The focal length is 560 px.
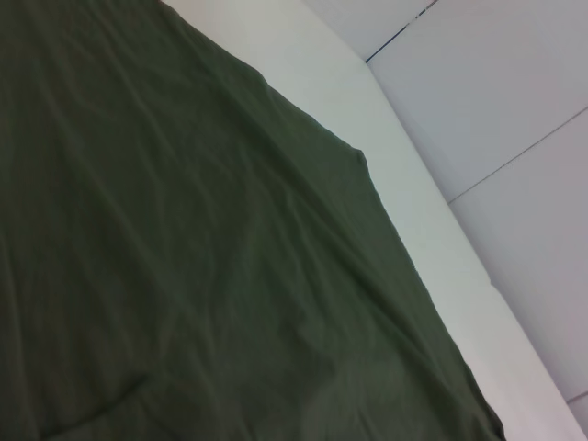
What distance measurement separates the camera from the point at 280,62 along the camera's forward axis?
2.352 ft

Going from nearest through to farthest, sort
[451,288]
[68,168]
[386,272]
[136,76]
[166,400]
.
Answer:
[166,400] < [68,168] < [136,76] < [386,272] < [451,288]

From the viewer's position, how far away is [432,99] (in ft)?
3.69

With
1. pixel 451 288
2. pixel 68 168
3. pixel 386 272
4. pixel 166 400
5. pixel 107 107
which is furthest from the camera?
pixel 451 288

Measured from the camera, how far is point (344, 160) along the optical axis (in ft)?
2.17

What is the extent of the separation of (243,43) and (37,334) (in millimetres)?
493

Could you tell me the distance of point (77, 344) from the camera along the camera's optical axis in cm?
22.6

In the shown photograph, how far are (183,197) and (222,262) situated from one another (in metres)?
0.05

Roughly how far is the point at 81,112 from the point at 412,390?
0.32 metres

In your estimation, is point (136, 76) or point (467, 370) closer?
point (136, 76)

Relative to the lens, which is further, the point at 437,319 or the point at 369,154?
the point at 369,154

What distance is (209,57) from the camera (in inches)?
20.15

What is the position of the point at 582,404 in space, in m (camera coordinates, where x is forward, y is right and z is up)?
(0.853, 0.444, -0.273)

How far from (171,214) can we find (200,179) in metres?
0.06

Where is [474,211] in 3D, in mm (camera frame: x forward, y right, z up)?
(1023, 339, 23)

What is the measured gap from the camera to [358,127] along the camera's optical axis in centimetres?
83.8

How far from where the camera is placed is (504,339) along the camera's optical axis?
0.76 metres

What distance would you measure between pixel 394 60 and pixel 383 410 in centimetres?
95.9

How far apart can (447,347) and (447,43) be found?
2.500 feet

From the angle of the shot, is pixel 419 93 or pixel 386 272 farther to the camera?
pixel 419 93

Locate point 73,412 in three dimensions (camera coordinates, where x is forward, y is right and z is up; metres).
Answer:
(0.207, -0.078, -0.069)

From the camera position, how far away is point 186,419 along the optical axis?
24.5cm

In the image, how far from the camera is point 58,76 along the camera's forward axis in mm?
323
